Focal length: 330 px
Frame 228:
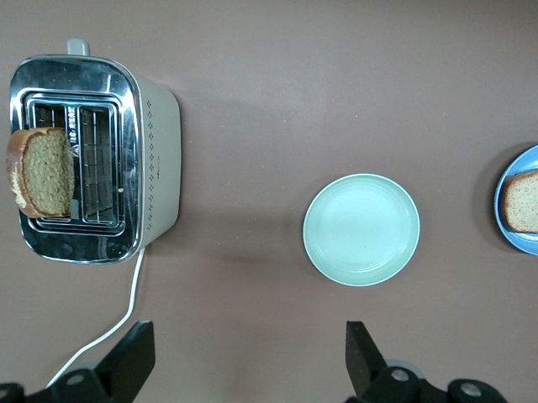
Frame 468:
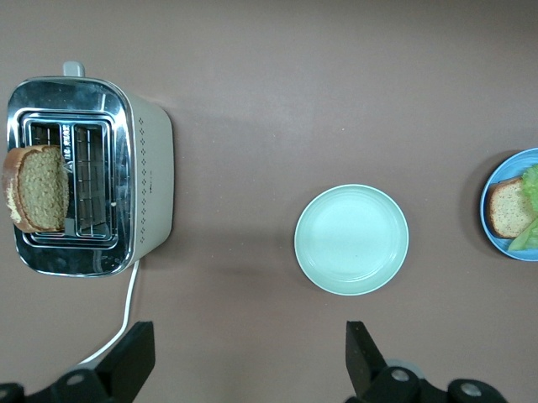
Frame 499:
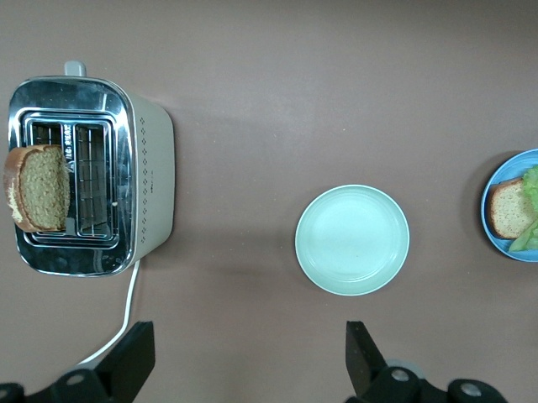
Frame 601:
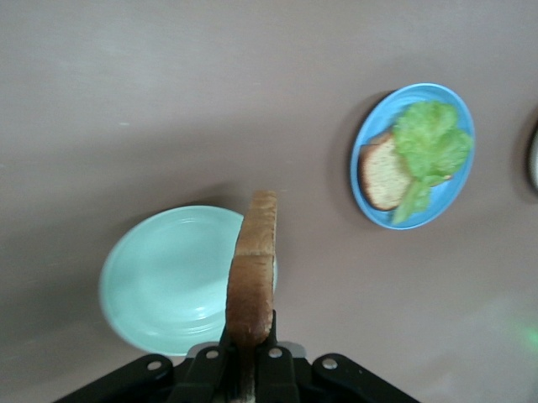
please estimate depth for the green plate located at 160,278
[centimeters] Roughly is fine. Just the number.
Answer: 39
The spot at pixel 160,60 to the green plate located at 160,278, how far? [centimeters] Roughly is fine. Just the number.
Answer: 24
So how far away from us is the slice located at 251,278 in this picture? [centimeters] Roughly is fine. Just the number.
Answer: 13
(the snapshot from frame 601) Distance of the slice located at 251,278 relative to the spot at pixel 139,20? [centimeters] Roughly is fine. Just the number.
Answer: 30
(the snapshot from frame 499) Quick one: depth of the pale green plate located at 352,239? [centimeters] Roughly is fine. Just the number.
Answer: 58
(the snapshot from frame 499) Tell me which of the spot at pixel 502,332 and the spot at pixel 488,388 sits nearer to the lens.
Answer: spot at pixel 488,388
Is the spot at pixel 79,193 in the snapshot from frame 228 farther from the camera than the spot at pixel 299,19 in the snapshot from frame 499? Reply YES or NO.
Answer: NO.
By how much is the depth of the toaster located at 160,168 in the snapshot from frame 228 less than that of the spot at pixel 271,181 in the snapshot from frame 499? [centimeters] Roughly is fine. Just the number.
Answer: 13
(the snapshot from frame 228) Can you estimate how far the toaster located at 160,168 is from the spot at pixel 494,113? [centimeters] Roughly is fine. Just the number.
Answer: 55
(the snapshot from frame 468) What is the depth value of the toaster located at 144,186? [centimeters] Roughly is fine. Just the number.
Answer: 43
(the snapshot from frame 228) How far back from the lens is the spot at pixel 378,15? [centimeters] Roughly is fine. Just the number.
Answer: 52
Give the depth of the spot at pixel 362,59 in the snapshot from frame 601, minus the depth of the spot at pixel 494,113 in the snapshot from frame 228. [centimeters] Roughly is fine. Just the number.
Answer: -14
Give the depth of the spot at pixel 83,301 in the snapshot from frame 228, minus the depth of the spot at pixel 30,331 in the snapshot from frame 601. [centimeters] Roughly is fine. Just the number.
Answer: 24
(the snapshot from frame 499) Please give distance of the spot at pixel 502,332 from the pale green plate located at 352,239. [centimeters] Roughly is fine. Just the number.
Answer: 34
